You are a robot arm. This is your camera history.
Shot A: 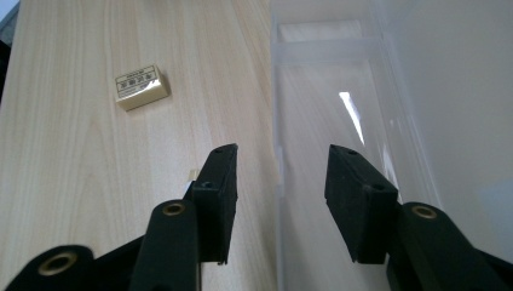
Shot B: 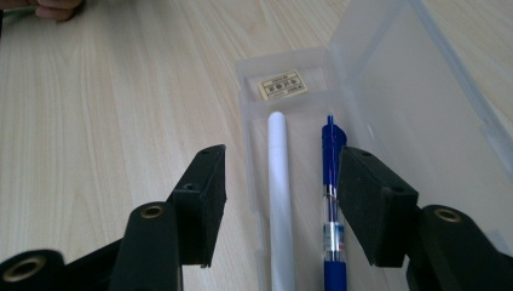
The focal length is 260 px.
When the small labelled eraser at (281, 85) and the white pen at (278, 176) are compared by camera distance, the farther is the small labelled eraser.
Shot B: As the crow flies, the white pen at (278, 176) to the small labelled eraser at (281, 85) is 80 mm.
